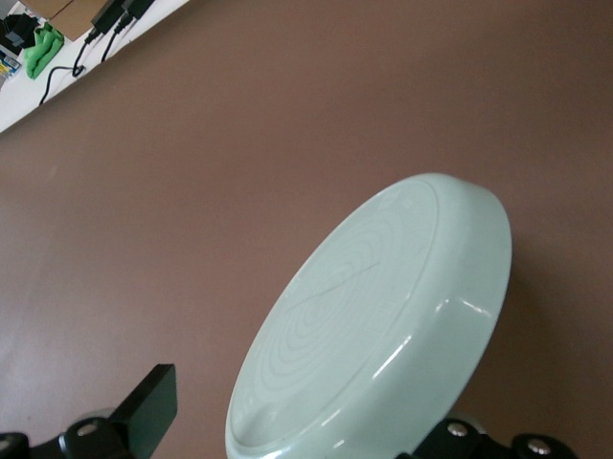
How far is the spot at pixel <551, 240> located from the spot at pixel <238, 181>? [centimeters] Digits only. 28.1
State how much farther from the camera the spot at pixel <238, 181> is than the spot at pixel <529, 144>. [centimeters] Digits only. 14.3
Along the viewing direction, how far away is the spot at pixel <145, 342>? [centimeters] Digits only. 35.9
What's the range from the camera to the spot at pixel <422, 161>? [centimeters] Digits only. 28.1
Say whether the spot at pixel <218, 317> sits closer to the lens than the spot at pixel <551, 240> does. Answer yes or no. no
What's the range from the camera to the spot at pixel <124, 251>? [centimeters] Digits only. 44.5
